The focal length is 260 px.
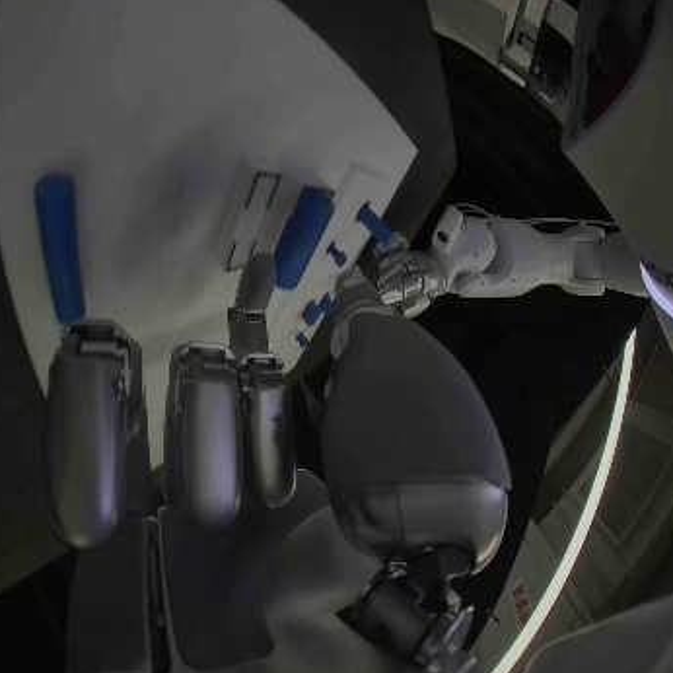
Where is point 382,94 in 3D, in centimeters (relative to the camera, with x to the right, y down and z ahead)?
(4.4, -15.7, 17.8)

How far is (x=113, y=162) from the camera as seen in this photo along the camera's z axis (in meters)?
0.064

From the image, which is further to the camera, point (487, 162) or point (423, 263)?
point (487, 162)

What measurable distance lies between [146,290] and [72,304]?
50 millimetres

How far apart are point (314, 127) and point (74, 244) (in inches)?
5.61

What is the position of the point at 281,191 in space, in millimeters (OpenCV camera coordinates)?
(-31, -68, 140)

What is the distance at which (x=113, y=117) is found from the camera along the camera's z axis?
0.055 metres

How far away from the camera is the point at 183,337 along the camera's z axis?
0.549 feet

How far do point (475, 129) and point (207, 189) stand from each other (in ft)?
4.783

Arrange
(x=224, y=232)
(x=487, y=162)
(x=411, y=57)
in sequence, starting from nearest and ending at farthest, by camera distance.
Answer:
1. (x=224, y=232)
2. (x=411, y=57)
3. (x=487, y=162)

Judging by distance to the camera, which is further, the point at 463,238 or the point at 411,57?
the point at 463,238

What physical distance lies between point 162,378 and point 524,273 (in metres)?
0.521

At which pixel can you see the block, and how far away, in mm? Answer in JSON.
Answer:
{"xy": [302, 236], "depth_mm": 161}

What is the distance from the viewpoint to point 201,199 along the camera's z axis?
0.112 m

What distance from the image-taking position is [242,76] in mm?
86

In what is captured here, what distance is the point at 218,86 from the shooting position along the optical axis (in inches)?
3.20

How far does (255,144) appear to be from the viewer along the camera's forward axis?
4.65 inches

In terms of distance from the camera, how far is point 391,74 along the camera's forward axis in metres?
0.172
